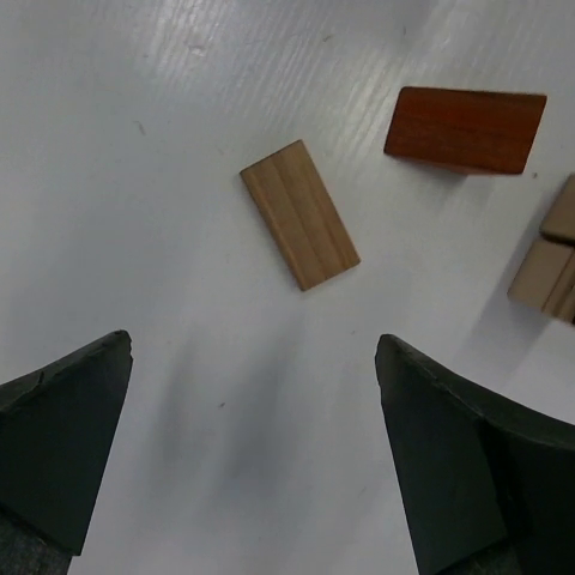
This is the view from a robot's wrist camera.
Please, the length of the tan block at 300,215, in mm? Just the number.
59
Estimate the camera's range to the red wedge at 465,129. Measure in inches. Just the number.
7.3
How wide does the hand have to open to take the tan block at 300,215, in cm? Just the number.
2.9
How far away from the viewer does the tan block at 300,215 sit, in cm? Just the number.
20.2
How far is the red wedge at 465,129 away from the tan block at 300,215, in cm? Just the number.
7.4
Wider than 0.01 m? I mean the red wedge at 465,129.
Yep.
